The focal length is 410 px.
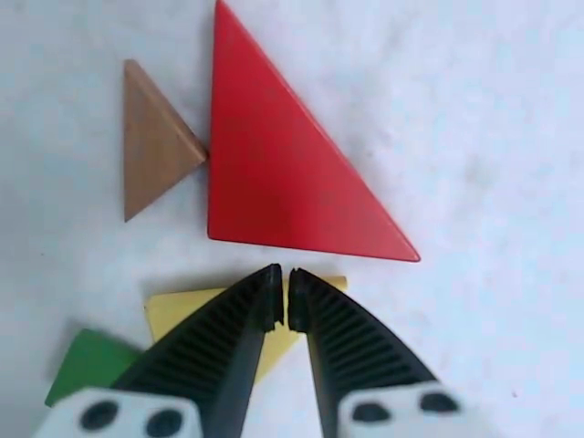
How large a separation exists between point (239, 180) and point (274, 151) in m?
0.01

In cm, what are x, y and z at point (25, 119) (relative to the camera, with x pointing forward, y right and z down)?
(12.3, -8.2, -3.0)

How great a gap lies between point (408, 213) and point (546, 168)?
0.04 metres

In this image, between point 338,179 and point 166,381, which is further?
point 338,179

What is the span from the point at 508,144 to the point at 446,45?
0.03 metres

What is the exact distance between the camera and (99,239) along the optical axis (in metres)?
0.14

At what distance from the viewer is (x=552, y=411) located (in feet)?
0.49

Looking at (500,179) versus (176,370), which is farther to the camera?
(500,179)

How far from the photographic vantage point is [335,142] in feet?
0.40

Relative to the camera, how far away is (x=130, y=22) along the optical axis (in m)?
0.11

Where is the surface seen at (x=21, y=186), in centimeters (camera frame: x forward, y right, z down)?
(13.0, -8.8, -1.0)

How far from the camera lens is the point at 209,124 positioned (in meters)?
0.12

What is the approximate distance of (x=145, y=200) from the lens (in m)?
0.12

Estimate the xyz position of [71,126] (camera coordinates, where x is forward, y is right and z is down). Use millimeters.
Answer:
(123, -68, -28)

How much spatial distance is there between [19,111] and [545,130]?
153 millimetres

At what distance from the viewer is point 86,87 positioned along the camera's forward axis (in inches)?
4.68

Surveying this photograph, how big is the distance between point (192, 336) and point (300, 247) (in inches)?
1.70

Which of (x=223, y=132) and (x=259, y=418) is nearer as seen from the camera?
(x=223, y=132)

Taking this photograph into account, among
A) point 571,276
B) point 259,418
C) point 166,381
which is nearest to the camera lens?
point 166,381

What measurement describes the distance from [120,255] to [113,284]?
1.2 cm

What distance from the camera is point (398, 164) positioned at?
0.12 meters

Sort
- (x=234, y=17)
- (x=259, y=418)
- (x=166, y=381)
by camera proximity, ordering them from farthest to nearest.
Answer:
(x=259, y=418)
(x=234, y=17)
(x=166, y=381)

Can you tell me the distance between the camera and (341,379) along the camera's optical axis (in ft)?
0.28
